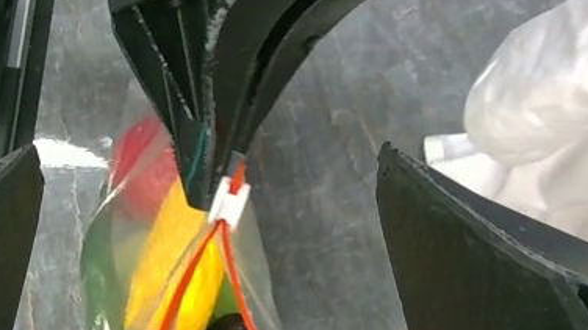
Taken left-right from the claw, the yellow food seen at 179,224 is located 18 millimeters to the left.
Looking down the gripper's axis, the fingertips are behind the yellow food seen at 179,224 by 82 millimeters.
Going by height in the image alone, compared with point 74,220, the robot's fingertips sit higher.
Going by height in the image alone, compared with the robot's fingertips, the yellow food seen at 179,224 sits lower.
